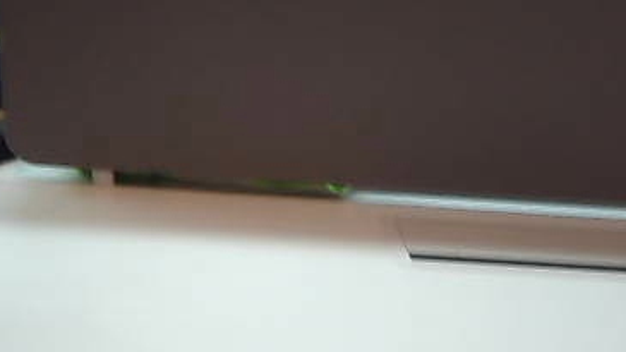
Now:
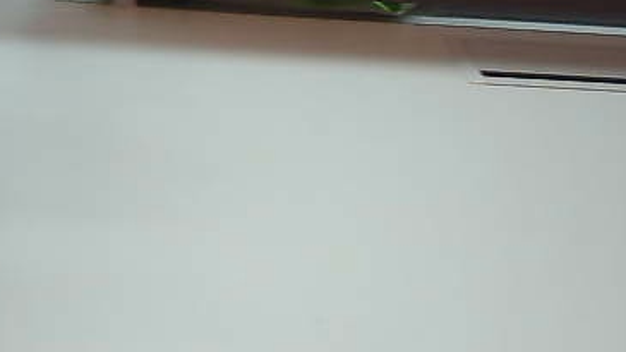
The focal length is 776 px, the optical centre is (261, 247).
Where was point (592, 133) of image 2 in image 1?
[497, 318]
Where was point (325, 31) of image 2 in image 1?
[276, 211]
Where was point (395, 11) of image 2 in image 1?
[339, 190]
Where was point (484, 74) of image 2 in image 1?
[412, 256]
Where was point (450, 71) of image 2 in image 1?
[384, 252]
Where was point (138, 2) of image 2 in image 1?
[115, 182]
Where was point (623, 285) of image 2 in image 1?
out of view
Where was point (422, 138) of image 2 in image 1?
[353, 324]
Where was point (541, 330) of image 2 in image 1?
out of view
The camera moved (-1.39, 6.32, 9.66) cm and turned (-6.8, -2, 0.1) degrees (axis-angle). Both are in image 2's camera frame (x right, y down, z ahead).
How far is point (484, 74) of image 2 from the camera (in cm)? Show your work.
Same point in image 1: (412, 256)
Lens distortion: small
With the camera's turn undone = (412, 256) rotated by (6.8, 2, -0.1) degrees = (441, 163)
Shift in y = 163 - 74 = 89 px
Pixels from centre = 163 - 247 = -84 px
Depth = (focal length · move down - pixels from centre · move ahead) / shift = (776 · 6.32 - (-84) · 9.66) / 89 = (4904.32 - (-811.44)) / 89 = 5715.76 / 89 = 64.2 cm
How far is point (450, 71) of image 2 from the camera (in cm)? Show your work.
Same point in image 1: (384, 252)
Lens distortion: small
With the camera's turn undone = (384, 252) rotated by (6.8, 2, -0.1) degrees = (413, 159)
Shift in y = 159 - 71 = 88 px
Pixels from centre = 159 - 247 = -88 px
Depth = (focal length · move down - pixels from centre · move ahead) / shift = (776 · 6.32 - (-88) · 9.66) / 88 = (4904.32 - (-850.08)) / 88 = 5754.4 / 88 = 65.4 cm
